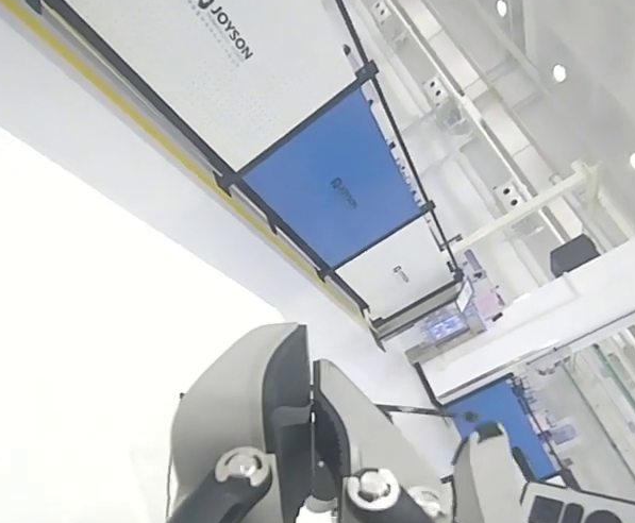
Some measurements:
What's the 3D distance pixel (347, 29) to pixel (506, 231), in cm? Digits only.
374.7

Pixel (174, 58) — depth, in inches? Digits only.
85.8

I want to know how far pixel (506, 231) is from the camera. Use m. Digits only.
5.464

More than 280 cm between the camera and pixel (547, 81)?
yes

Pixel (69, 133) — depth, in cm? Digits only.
169.5

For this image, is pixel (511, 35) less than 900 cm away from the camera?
yes

